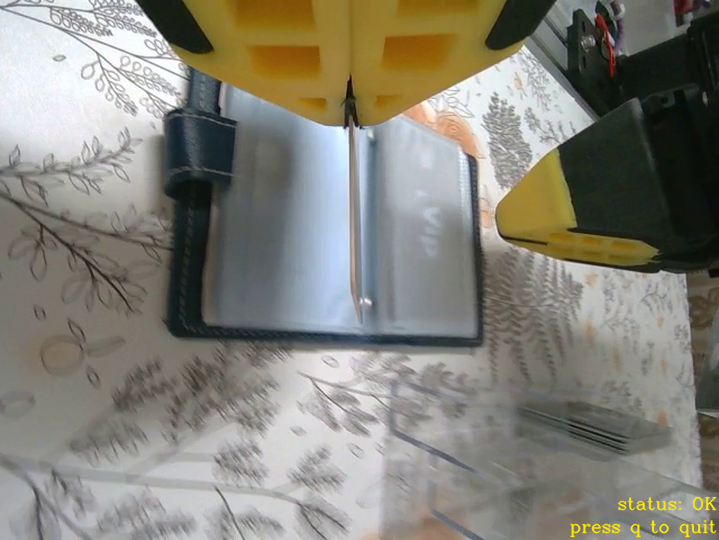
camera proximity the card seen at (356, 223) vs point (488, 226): the card seen at (356, 223)
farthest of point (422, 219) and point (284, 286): point (422, 219)
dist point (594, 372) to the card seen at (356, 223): 27 cm
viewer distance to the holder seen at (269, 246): 14 cm
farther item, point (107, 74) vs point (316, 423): point (316, 423)
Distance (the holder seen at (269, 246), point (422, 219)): 8 cm
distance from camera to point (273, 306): 14 cm
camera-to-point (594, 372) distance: 33 cm
